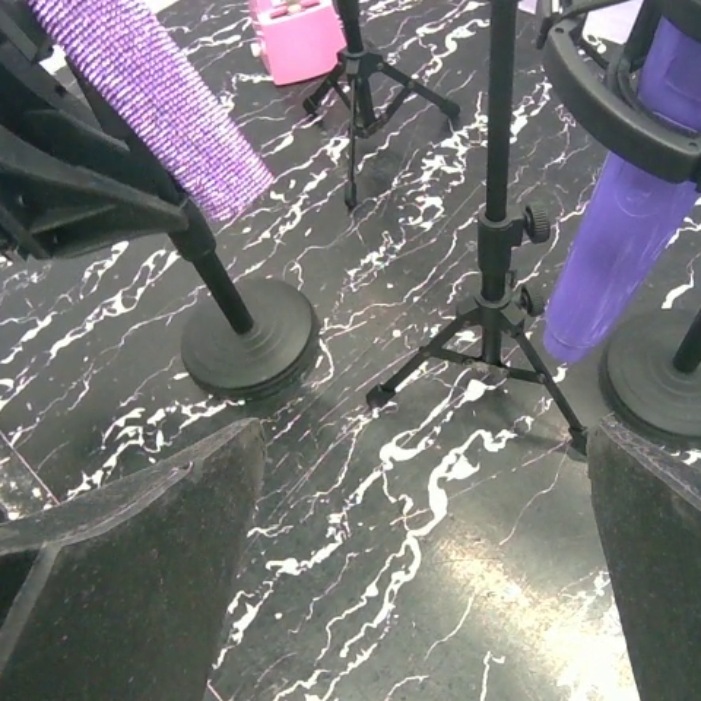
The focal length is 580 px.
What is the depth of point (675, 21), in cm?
13.4
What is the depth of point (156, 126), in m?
0.233
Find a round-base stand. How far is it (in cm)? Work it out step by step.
Location: (250, 365)
Edge pixels: (185, 369), (316, 315)
Size in pixels = sqrt((316 - 185)^2 + (369 - 315)^2) = 142 px
Actual size ≈ 10.9 cm
Depth = focal length * actual size / size in pixels = 580 * 10.9 / 142 = 44.5 cm
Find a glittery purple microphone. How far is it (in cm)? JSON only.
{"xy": [114, 40], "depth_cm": 21.8}
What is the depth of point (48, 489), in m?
0.412
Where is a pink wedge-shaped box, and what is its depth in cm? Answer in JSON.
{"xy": [300, 32], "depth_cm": 60.9}
